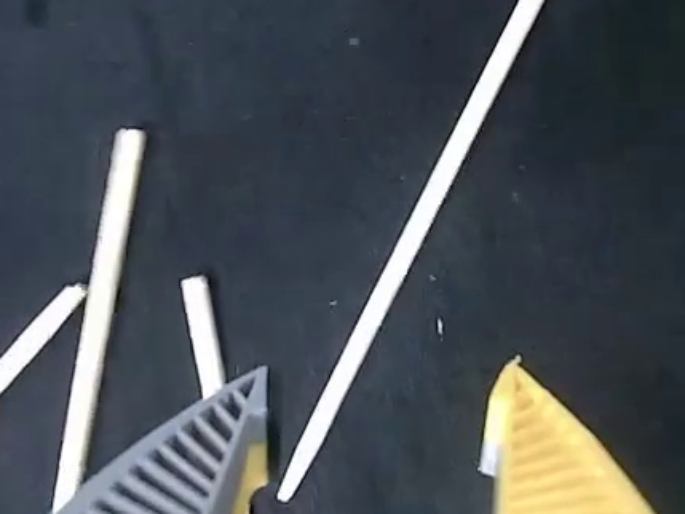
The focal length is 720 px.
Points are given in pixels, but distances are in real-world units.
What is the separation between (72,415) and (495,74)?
0.511ft

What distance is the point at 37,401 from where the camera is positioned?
21.8cm

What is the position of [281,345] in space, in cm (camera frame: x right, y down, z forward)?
(-1.7, 2.5, 20.5)

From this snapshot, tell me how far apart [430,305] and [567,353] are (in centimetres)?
3.8

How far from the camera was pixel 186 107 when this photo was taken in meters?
0.20

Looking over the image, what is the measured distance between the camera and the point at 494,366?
0.20 meters

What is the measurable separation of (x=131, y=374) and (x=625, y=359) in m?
0.14

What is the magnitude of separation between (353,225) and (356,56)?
44mm

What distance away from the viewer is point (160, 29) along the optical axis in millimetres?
196

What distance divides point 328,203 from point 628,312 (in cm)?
8.4

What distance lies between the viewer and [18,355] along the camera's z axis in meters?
0.21

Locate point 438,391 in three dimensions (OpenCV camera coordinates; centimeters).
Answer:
(2.7, 3.8, 20.2)

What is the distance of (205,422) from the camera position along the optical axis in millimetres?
114

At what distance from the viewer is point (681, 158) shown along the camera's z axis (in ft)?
0.61

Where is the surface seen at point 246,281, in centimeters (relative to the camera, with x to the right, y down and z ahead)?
(-2.7, 0.7, 20.4)

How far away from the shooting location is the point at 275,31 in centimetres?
19.2

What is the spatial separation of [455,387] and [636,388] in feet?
0.15

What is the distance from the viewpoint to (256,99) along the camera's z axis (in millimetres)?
196
